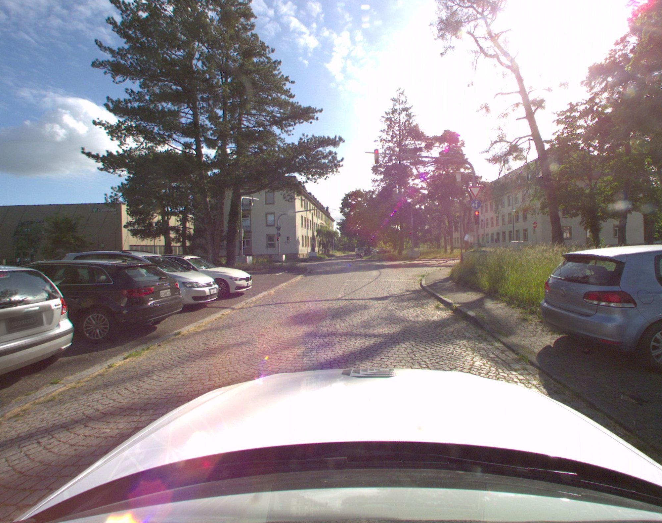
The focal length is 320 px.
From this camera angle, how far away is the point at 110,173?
18.9 metres

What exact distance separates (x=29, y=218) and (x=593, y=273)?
7455cm

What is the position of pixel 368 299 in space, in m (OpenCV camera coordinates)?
(1.18, 1.13, 9.71)

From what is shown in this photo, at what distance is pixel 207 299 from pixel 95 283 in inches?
135

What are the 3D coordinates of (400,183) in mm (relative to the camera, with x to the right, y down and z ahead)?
(10050, -10899, 44294)

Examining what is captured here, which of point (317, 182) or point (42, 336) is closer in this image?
point (42, 336)

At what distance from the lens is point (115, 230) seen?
5593 cm

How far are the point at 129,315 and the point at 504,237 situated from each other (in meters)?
69.6

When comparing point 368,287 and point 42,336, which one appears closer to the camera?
point 42,336

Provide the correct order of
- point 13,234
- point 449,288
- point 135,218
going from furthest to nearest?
1. point 13,234
2. point 135,218
3. point 449,288

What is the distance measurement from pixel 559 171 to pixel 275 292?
28.4m

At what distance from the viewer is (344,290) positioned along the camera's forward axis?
11.7m

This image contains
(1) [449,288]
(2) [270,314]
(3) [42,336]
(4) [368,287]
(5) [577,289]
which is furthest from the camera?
(4) [368,287]

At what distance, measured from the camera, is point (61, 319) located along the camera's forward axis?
478 centimetres

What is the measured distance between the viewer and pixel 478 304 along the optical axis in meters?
7.60

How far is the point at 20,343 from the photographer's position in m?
4.09

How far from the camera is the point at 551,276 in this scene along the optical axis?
4663 mm

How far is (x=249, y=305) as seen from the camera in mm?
10168

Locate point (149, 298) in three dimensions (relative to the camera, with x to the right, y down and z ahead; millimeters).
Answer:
(-3303, 655, 6352)

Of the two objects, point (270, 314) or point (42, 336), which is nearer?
point (42, 336)

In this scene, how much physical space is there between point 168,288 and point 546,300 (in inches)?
275

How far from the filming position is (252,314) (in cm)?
834

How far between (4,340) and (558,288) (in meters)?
6.93
